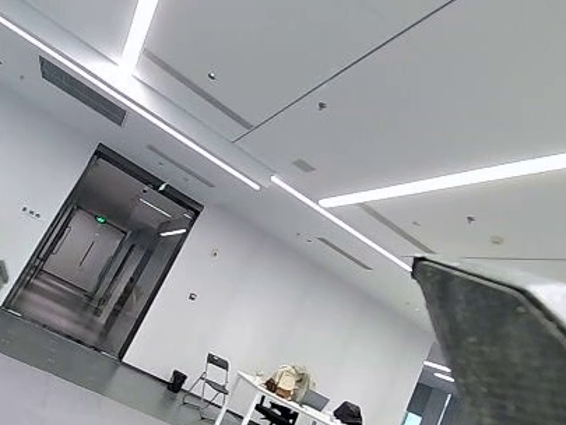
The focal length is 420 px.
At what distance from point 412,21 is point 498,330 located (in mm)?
2323

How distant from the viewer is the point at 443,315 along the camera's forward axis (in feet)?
0.29

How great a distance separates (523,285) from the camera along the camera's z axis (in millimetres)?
68

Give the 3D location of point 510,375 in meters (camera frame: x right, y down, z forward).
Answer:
(0.035, 0.025, 0.068)

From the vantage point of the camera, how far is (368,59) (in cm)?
242.0

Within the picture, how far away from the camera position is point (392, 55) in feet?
7.69

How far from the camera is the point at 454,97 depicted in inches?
95.74

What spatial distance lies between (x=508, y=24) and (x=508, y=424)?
2.27 metres

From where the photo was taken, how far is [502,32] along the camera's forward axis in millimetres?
2030

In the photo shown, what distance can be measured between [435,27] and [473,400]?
2311 mm

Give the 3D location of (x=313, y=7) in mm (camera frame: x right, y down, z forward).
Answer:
(142, -1011, 2264)

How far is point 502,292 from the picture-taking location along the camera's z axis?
0.230ft

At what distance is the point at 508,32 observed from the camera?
202.3 cm

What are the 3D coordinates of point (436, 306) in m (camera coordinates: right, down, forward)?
(0.031, 0.019, 0.090)

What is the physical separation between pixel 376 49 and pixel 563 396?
2.47 m

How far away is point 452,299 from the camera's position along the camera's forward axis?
0.08 metres
